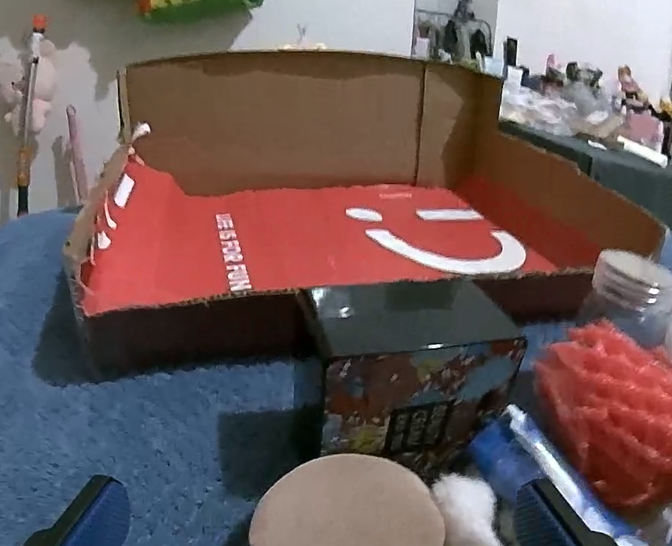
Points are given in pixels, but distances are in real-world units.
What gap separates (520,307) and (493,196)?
23.1 centimetres

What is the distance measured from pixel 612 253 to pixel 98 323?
0.230 meters

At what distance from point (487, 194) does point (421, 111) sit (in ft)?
0.355

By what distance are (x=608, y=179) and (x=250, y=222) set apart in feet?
2.631

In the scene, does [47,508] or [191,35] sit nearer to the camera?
[47,508]

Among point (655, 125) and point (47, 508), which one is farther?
point (655, 125)

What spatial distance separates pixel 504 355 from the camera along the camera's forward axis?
0.454 feet

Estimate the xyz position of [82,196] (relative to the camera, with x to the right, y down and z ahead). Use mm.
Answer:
(-689, -235, 1139)

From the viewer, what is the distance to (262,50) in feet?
1.256

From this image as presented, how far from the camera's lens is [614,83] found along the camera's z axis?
1.478 m

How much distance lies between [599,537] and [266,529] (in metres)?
0.086

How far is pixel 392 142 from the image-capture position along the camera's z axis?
462 millimetres

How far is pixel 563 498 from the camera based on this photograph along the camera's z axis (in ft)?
0.279

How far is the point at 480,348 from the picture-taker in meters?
0.134

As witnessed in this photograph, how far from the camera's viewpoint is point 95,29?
3.268 feet

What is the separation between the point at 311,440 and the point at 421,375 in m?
0.046

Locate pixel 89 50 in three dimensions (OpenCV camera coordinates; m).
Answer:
(-0.637, -0.625, 1.017)

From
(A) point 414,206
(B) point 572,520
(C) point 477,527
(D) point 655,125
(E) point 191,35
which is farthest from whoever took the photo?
(D) point 655,125

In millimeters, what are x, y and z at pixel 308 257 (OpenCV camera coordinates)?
(-18, -11, 315)

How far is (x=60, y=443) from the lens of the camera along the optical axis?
15.8 cm

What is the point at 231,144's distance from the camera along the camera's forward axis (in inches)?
16.43

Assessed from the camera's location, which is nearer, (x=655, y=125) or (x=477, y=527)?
(x=477, y=527)

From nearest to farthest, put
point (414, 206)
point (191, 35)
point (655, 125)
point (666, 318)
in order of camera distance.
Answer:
1. point (666, 318)
2. point (414, 206)
3. point (191, 35)
4. point (655, 125)
